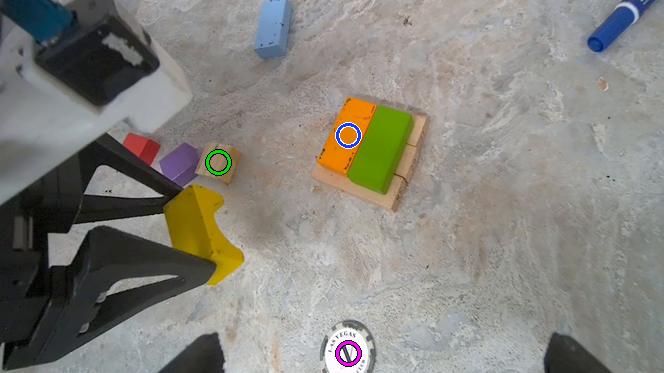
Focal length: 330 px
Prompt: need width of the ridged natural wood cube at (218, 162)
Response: ~3.4 cm

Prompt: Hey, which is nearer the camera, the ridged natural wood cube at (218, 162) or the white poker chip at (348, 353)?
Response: The white poker chip

